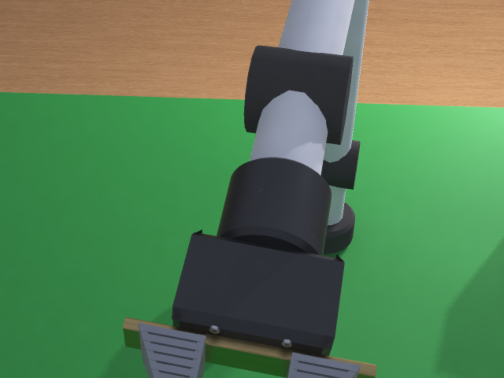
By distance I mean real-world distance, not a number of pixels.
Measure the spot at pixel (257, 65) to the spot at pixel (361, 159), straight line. 0.621m
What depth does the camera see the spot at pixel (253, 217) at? 0.411m
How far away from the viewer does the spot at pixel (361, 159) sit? 1.082m
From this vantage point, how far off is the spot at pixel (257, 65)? 0.478m
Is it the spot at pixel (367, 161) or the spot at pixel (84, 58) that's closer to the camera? the spot at pixel (367, 161)
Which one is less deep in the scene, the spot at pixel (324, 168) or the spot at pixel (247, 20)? the spot at pixel (324, 168)
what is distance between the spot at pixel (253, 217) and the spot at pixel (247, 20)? 2.387m
